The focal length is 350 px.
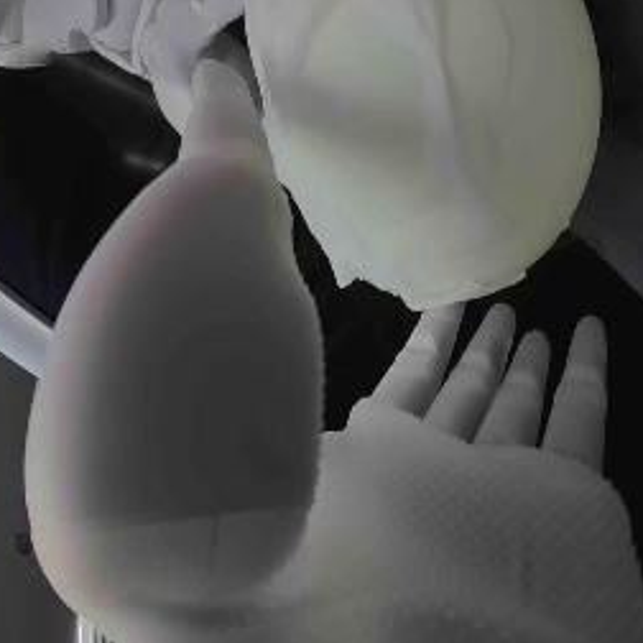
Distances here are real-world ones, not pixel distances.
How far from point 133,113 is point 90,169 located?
9.57 inches

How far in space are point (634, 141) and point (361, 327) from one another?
0.733m

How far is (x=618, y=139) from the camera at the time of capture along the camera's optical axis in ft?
0.436

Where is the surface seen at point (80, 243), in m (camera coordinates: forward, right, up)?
(1.184, -0.971, 0.212)

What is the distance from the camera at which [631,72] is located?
10.0 centimetres

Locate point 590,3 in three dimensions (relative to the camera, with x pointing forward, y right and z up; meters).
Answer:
(0.095, 0.120, 0.106)

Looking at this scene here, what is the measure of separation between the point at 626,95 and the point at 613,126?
0.86 inches

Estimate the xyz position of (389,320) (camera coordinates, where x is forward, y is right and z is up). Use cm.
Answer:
(79.7, 15.6, 0.1)

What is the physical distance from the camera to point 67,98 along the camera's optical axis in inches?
33.85

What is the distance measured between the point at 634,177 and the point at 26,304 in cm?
184.7

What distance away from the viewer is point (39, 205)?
103.0 centimetres

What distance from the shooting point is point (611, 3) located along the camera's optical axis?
0.087m

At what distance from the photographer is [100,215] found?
1.148m

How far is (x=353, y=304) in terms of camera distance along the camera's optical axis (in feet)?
2.925

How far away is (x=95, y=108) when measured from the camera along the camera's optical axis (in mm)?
914

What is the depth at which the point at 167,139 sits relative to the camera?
106.1 cm
